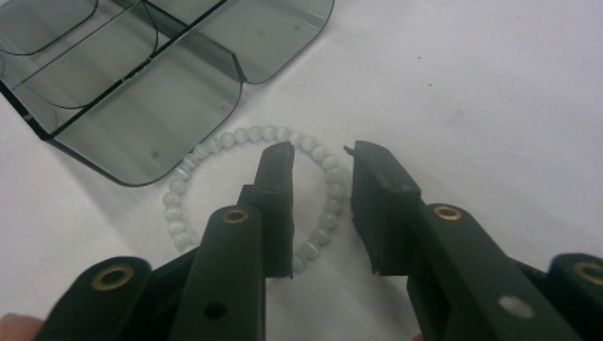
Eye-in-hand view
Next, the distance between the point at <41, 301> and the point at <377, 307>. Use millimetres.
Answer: 113
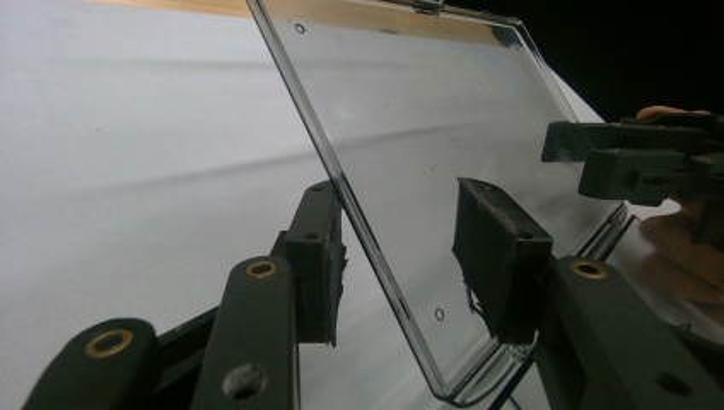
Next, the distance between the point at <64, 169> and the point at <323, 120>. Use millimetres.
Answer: 88
